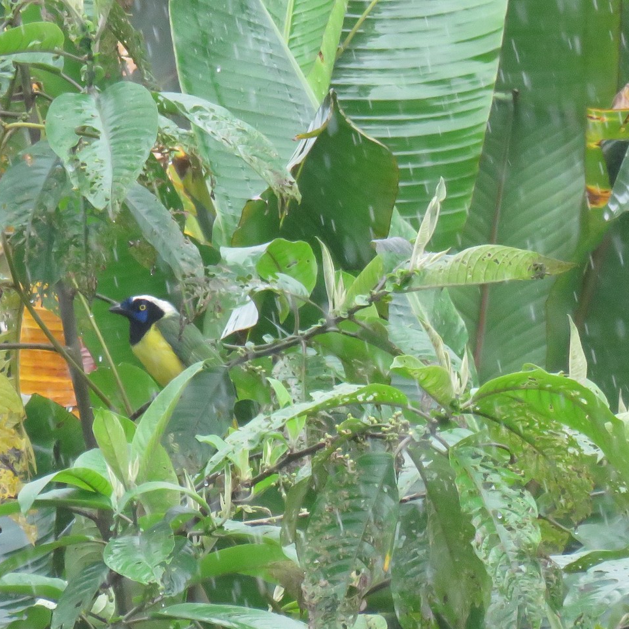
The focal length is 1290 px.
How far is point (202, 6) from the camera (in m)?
1.730
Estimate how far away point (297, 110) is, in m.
1.781
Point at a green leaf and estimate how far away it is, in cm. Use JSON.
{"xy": [299, 409], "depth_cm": 95.0}
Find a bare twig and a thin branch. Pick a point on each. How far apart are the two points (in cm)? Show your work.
Bare twig: at (310, 331), depth ~ 111.1 cm
Thin branch: at (46, 329), depth ~ 118.5 cm
Offset across the image ~ 23.8 cm
Depth offset = 118.5 - 111.1 = 7.4 cm
Straight-line distance = sqrt(offset across the image**2 + depth offset**2) = sqrt(23.8**2 + 7.4**2) = 24.9 cm
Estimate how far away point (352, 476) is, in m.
0.985
